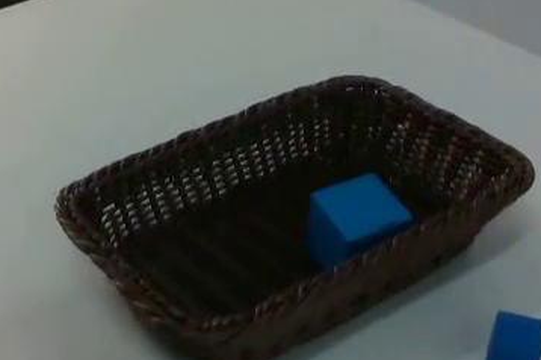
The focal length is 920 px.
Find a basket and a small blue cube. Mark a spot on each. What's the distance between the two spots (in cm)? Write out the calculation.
Basket: at (194, 223), depth ≈ 67.8 cm
Small blue cube: at (355, 212), depth ≈ 59.7 cm
Difference across the image ≈ 10.4 cm
Depth difference = 67.8 - 59.7 = 8.1 cm
Distance = √(difference across the image² + depth difference²) = √(10.4² + 8.1²) = 13.2 cm
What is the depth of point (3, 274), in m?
0.659
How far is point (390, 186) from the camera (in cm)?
71.3
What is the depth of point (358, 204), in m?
0.604
